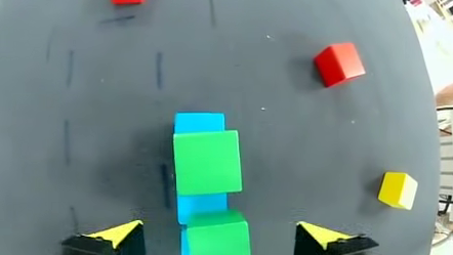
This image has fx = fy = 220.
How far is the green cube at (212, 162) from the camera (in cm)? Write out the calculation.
Real span ≈ 2.9 cm
Opposite edges: (176, 165), (239, 160)
Span in pixels = √((239 − 176)² + (165 − 160)²) = 63 px
Distance from the camera = focal length × real span / span in pixels = 220 × 2.9 / 63 = 10.1 cm
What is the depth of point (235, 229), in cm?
9.6
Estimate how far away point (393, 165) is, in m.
0.179
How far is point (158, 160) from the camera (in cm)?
15.4
